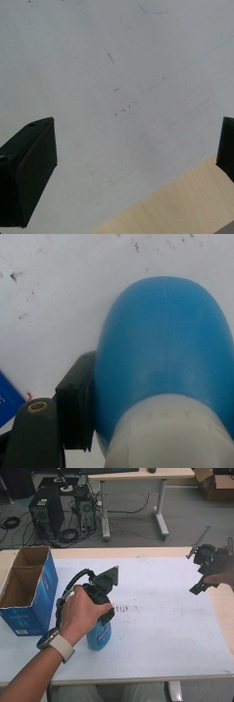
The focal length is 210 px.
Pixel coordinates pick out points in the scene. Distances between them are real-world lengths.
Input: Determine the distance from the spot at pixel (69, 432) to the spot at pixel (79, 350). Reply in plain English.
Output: Straight-line distance, the spot at pixel (69, 432) to the spot at pixel (79, 350): 6.6 inches.
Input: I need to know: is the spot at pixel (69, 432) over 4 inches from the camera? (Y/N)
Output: N
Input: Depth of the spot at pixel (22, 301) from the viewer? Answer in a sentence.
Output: The spot at pixel (22, 301) is at a depth of 9.3 inches.
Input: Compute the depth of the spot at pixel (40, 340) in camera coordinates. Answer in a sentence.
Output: From the lens, the spot at pixel (40, 340) is about 9.6 inches away.
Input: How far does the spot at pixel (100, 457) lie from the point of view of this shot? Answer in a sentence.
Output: The distance between the lens and the spot at pixel (100, 457) is 10.7 inches.
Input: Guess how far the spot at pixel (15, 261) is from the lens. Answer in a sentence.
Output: The spot at pixel (15, 261) lies at roughly 9.0 inches from the camera.
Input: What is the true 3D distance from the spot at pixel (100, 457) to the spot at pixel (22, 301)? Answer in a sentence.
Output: The distance separating the spot at pixel (100, 457) and the spot at pixel (22, 301) is roughly 8.2 inches.
